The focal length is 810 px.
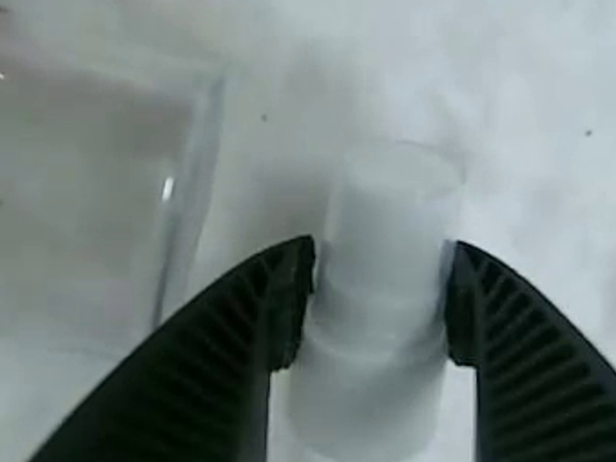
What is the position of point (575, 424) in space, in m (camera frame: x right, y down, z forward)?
(0.032, 0.023, 0.095)

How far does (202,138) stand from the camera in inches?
5.49

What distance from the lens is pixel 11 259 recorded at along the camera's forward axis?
145 mm

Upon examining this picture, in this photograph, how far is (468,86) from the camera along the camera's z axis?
13.8cm

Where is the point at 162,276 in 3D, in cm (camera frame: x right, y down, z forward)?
(-2.5, 0.8, 14.5)

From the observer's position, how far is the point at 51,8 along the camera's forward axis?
5.38 inches

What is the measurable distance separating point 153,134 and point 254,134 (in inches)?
0.65

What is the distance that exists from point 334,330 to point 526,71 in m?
0.055

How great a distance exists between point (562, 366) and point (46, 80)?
0.303 feet

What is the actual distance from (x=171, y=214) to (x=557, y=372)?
0.071 m

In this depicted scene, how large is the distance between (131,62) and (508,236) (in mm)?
70

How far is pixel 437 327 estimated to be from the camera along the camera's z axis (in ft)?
0.430

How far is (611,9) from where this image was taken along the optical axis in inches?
5.23

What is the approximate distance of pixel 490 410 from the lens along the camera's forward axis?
0.323 ft

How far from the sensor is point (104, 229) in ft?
0.468

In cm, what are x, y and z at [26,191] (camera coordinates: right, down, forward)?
(-4.6, -0.7, 14.2)

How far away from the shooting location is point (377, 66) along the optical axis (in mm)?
138
